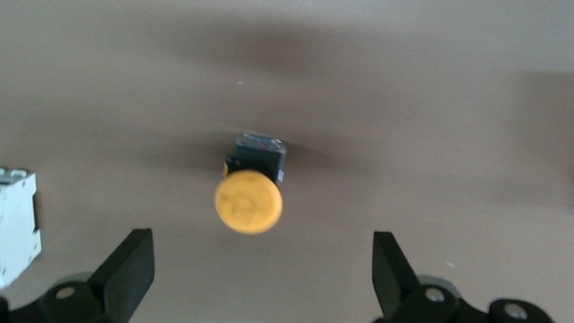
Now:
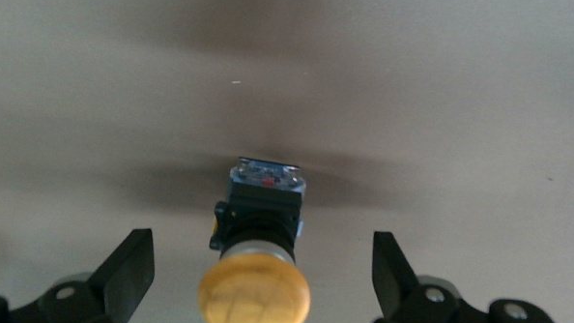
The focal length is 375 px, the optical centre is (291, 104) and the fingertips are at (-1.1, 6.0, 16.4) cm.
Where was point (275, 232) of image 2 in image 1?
[263, 170]
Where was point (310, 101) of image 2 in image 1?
[291, 96]
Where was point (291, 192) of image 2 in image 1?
[276, 152]
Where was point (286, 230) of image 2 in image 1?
[271, 172]
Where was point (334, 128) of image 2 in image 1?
[307, 114]
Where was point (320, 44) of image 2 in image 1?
[299, 61]
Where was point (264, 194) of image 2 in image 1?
[257, 152]
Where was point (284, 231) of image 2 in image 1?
[269, 172]
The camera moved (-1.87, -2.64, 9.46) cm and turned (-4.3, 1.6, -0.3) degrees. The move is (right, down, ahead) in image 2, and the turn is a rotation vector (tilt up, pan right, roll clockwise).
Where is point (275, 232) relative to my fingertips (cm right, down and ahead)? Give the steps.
Same point in image 1: (263, 170)
Lens distortion: small
Corrected for the turn = (263, 170) rotated by (4.3, -1.6, 0.3) degrees = (253, 141)
Disparity in y = 141 - 232 = -91 px
Pixels from centre = 141 - 104 = 37 px
Depth = (focal length * move down - pixels from centre * move ahead) / disparity = (375 * (-2.64) - 37 * 9.46) / (-91) = (-990 - 350.02) / (-91) = -1340.02 / (-91) = 14.7 cm
Right of the camera = (x - centre x) * depth / focal length = (275 - 291) * 14.7 / 375 = -0.6 cm
Down from the camera = (y - centre y) * depth / focal length = (232 - 104) * 14.7 / 375 = 5.0 cm
From the fingertips = (right, down, depth) - fingertips = (-0.6, 5.0, 14.7) - (-1.1, 6.0, 16.4) = (0.5, -1.0, -1.7) cm
Would closing now pinch that exact spot? maybe
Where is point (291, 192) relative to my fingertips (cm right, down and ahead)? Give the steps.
Same point in image 1: (276, 152)
Lens distortion: small
Corrected for the turn = (276, 152) rotated by (4.3, -1.6, 0.3) degrees = (265, 124)
Disparity in y = 124 - 192 = -68 px
Pixels from centre = 124 - 104 = 20 px
Depth = (focal length * move down - pixels from centre * move ahead) / disparity = (375 * (-2.64) - 20 * 9.46) / (-68) = (-990 - 189.2) / (-68) = -1179.2 / (-68) = 17.3 cm
Right of the camera = (x - centre x) * depth / focal length = (291 - 291) * 17.3 / 375 = 0.0 cm
Down from the camera = (y - centre y) * depth / focal length = (192 - 104) * 17.3 / 375 = 4.1 cm
From the fingertips = (right, down, depth) - fingertips = (0.0, 4.1, 17.3) - (-1.1, 6.0, 16.4) = (1.1, -1.9, 0.9) cm
Would closing now pinch that exact spot? maybe
